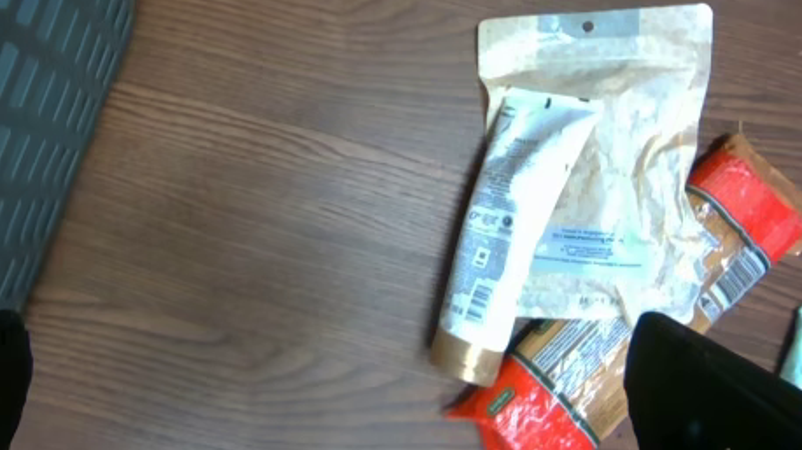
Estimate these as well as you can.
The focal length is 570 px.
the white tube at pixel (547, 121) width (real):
5.0 cm
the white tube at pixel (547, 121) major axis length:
21.2 cm
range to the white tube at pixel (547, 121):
40.9 cm
